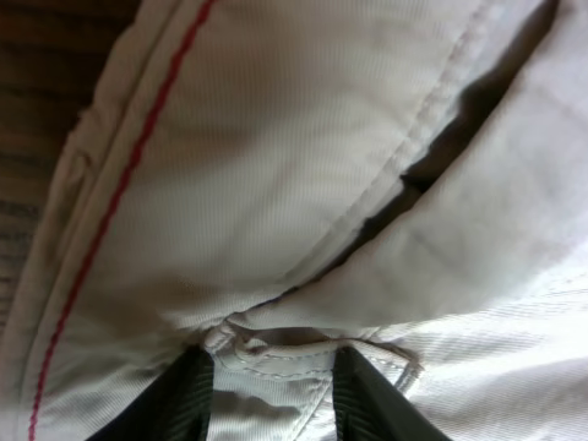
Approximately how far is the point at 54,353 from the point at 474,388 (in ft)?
0.398

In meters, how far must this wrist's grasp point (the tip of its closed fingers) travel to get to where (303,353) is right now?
0.009

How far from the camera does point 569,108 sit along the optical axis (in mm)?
77

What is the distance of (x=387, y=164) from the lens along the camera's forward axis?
77 mm

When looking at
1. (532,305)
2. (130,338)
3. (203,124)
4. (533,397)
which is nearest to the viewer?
(203,124)

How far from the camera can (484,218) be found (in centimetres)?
8.8

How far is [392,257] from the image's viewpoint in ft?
0.292

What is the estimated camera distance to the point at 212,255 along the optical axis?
3.09 inches

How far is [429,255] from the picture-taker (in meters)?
0.091

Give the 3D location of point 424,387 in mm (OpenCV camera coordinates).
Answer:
(39, 50, 120)

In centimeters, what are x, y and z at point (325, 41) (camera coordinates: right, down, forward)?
(0.5, -2.8, 6.2)

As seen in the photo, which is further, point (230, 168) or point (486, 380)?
point (486, 380)

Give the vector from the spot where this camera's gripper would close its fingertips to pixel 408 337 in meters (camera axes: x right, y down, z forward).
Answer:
(0.036, -0.003, 0.010)

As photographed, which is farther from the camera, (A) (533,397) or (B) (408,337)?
(A) (533,397)

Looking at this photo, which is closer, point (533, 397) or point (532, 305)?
point (532, 305)

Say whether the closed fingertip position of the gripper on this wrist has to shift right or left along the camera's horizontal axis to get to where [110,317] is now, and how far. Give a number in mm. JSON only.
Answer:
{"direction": "left", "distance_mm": 33}

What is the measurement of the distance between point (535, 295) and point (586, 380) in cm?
6.1

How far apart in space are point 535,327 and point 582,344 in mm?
26

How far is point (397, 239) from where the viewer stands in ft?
0.284

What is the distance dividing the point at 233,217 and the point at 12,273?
42 mm

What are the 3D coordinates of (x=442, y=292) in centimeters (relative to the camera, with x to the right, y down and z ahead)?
(3.5, 1.7, 9.7)

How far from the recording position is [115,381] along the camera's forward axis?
91 mm

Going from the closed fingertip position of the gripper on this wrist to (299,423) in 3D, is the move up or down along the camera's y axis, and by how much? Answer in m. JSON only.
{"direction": "down", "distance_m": 0.024}

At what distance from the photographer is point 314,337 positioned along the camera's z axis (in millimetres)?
98

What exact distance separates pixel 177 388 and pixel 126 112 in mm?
47

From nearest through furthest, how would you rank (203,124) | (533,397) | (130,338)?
(203,124) → (130,338) → (533,397)
